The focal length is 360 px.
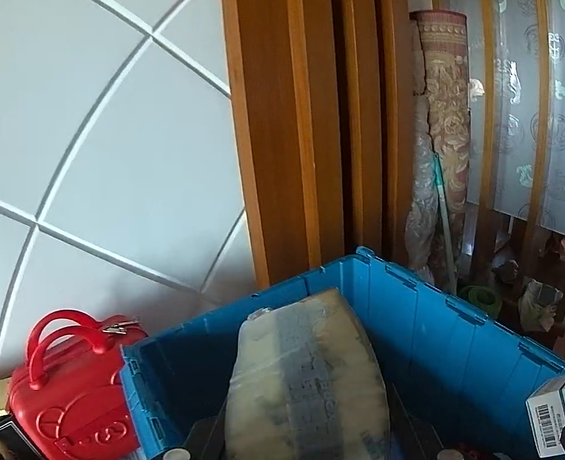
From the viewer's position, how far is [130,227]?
69.2 cm

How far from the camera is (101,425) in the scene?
49.4 centimetres

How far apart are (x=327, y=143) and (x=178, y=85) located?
338 millimetres

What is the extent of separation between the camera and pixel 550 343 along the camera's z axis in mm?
1040

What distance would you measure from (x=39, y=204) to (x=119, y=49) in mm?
328

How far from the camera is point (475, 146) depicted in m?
1.190

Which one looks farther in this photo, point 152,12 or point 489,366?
point 152,12

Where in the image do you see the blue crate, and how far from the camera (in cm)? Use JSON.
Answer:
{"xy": [456, 348], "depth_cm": 41.4}

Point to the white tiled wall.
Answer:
(21, 127)

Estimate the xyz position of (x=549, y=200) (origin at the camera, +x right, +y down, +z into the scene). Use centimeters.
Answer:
(96.7, -15.7, 104.6)

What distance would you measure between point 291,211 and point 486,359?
52.2 cm

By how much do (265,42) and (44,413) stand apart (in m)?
0.772

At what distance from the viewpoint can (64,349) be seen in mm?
516

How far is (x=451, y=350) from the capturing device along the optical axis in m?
0.423

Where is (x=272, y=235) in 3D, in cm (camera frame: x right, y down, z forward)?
(-2.1, 1.2, 77.9)

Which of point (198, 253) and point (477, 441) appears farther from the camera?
point (198, 253)

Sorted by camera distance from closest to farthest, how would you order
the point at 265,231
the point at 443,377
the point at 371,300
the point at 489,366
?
1. the point at 489,366
2. the point at 443,377
3. the point at 371,300
4. the point at 265,231

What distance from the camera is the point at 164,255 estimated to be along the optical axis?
75.5 centimetres

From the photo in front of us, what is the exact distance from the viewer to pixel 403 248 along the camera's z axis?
103.5cm

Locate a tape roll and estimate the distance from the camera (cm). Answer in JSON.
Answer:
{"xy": [311, 406], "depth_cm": 8.3}
